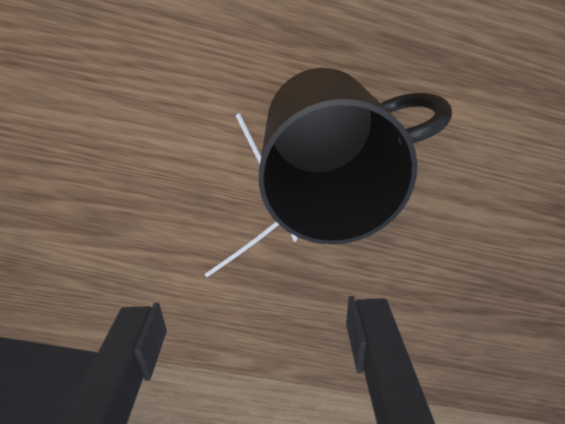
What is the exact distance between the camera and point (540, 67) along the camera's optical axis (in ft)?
0.902

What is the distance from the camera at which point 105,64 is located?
0.275 m

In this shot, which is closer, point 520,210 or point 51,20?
point 51,20

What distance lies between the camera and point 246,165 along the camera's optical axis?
0.318 m

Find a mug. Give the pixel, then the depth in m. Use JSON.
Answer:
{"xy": [340, 156], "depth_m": 0.309}

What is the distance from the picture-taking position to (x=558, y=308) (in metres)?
0.407

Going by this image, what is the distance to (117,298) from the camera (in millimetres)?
402

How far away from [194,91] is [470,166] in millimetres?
252

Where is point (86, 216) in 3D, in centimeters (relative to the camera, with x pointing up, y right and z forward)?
(-0.5, -19.5, 34.7)

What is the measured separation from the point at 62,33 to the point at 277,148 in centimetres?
18.7

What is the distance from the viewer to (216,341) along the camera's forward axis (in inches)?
17.25

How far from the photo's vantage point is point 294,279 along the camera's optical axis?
38.6 centimetres

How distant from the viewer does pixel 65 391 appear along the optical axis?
3.519 feet

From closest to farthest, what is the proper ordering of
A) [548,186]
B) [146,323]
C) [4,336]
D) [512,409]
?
[146,323], [548,186], [4,336], [512,409]

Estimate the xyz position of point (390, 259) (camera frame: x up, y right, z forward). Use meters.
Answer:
(-0.051, 0.116, 0.371)

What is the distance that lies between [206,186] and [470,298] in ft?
1.055

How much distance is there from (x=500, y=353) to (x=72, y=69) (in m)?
0.564

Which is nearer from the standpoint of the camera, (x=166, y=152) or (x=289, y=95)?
(x=289, y=95)
